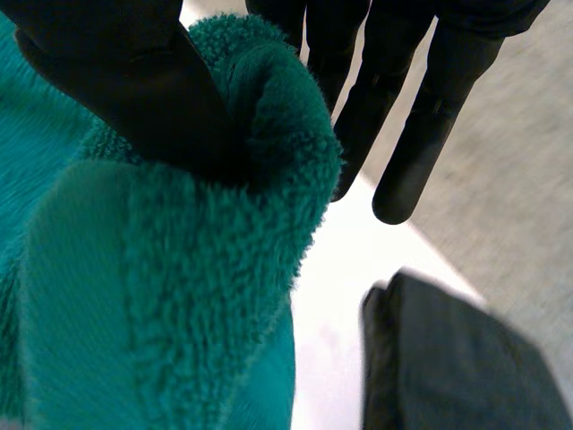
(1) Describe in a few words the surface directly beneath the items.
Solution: a plain white surface
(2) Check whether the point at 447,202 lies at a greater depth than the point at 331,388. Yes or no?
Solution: yes
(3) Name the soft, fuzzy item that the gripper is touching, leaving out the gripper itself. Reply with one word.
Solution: cloth
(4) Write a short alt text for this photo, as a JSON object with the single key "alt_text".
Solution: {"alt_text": "Black robotic fingers against a fuzzy teal cloth over a white surface, with a blurry dark object nearby"}
